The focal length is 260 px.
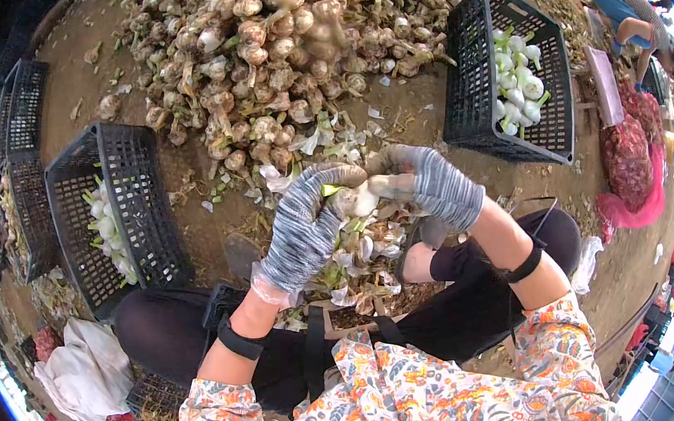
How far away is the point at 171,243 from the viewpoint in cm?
56.0

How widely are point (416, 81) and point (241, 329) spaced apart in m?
0.665

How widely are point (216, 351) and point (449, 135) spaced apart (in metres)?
0.675

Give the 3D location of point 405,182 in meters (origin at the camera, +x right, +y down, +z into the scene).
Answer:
(0.066, -0.027, 0.240)

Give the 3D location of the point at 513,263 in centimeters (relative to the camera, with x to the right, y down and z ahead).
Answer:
(20.5, 6.2, 23.9)

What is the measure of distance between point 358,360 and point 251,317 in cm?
14.1

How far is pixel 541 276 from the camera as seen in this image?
228 millimetres

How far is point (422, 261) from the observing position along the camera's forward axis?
0.571 m

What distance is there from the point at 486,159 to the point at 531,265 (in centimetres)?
49.8

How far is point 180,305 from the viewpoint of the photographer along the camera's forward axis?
0.300 meters

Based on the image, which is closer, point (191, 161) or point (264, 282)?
point (264, 282)

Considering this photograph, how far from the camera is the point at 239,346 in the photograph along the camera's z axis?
9.37 inches

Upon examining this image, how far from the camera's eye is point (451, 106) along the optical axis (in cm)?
58.2

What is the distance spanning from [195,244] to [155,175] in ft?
0.726

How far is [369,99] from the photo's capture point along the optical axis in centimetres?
59.3

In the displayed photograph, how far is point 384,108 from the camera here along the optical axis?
59.8cm

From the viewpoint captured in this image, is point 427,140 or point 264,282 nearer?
point 264,282

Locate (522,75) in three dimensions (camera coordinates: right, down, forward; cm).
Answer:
(50.2, -37.3, 48.2)

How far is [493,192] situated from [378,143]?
378 mm

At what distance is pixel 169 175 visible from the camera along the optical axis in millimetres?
574
